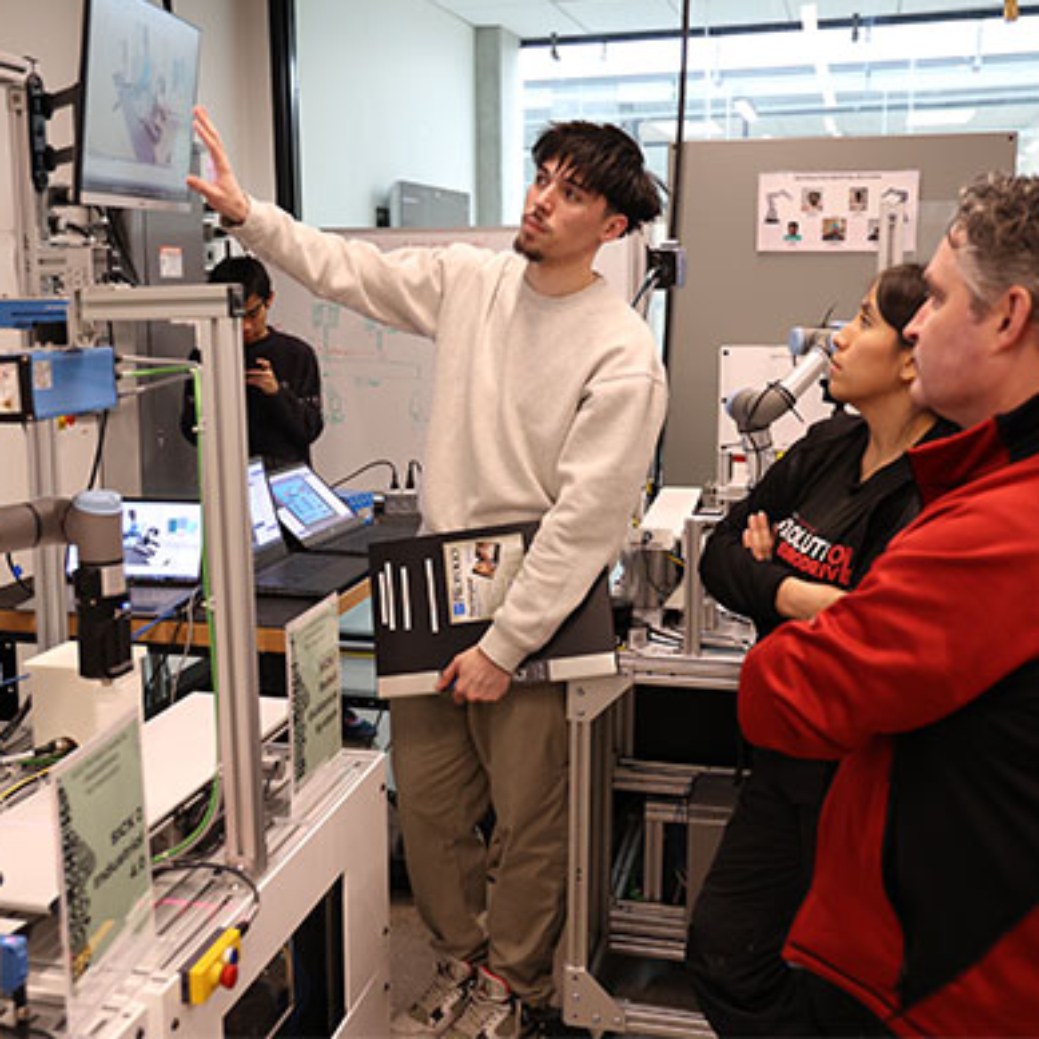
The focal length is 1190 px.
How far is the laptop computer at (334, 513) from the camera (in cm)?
325.0
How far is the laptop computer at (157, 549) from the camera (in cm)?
282.2
